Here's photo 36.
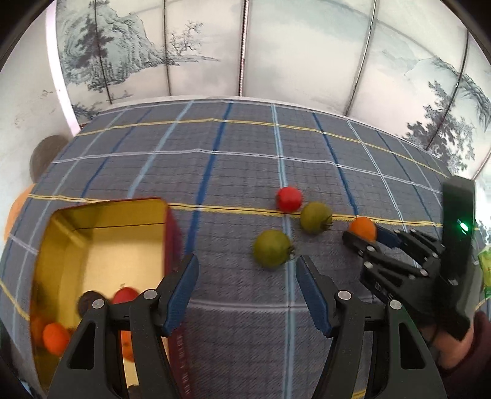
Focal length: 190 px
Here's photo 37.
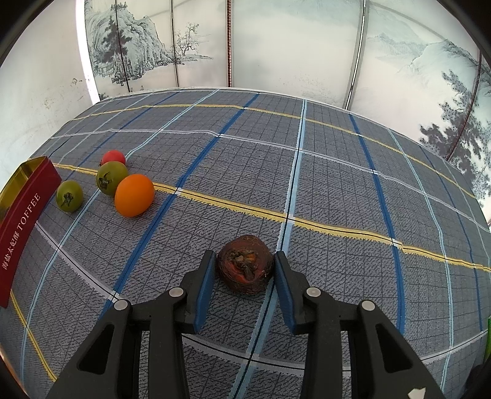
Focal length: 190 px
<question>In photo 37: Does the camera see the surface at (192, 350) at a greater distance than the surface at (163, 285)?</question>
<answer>no</answer>
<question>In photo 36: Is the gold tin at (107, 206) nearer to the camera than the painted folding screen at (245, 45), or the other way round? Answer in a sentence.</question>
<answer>Depth-wise, of the painted folding screen at (245, 45) and the gold tin at (107, 206), the nearer is the gold tin.</answer>
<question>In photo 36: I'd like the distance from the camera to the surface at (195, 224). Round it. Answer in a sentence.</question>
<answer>The distance between the lens and the surface at (195, 224) is 20 cm.</answer>
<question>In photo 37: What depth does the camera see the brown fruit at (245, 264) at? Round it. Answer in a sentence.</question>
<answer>The distance from the camera to the brown fruit at (245, 264) is 10 cm.</answer>
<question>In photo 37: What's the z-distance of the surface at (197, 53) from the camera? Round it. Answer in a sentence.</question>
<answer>The surface at (197, 53) appears at a camera distance of 67 cm.</answer>
